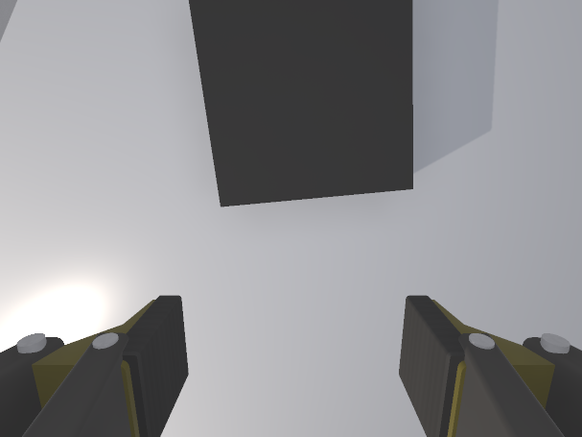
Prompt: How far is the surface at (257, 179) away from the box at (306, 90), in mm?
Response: Approximately 59 millimeters.

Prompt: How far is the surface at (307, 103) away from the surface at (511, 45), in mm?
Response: Approximately 143 millimeters.

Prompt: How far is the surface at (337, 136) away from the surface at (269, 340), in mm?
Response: Approximately 171 millimeters.

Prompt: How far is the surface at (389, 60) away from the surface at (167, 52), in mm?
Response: Approximately 142 millimeters.

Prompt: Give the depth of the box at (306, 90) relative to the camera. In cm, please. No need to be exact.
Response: Approximately 18 centimeters.

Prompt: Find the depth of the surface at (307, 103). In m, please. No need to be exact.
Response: Approximately 0.18 meters.

